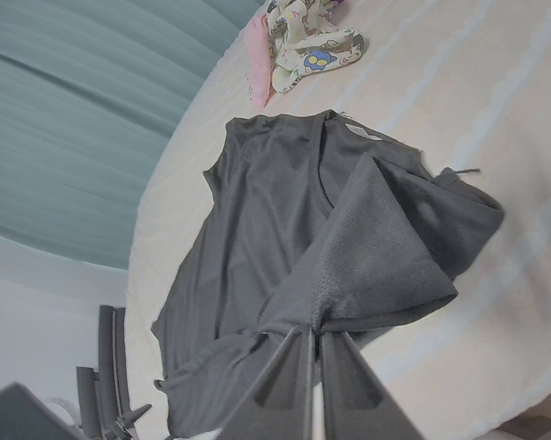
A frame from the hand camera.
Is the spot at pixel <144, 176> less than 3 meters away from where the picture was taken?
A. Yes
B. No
A
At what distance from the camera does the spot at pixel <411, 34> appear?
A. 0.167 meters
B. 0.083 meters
A
